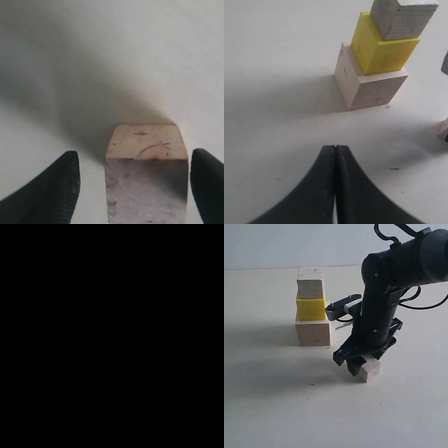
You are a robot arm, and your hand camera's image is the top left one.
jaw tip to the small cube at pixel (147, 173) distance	14 mm
